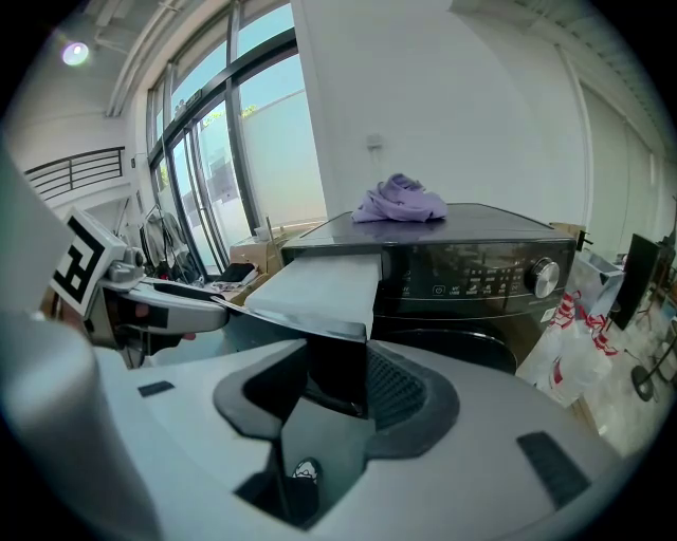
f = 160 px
estimated depth of the drawer seen at (x=323, y=285) (cm):
17.7
camera range to the spot at pixel (x=238, y=237) (cm):
177.5
depth to the spot at pixel (x=251, y=252) (cm):
119.6
distance camera to the spot at pixel (x=293, y=275) (cm):
21.0
the spot at pixel (x=434, y=175) range from camera (cm):
79.1
deeper object, the spot at pixel (x=224, y=156) vs the spot at pixel (x=245, y=279):
spot at pixel (x=224, y=156)
the spot at pixel (x=434, y=256) distance from lens (cm):
20.4
Euclidean the drawer seen at (x=323, y=285)–the spot at pixel (x=434, y=175) (cm):
101.3
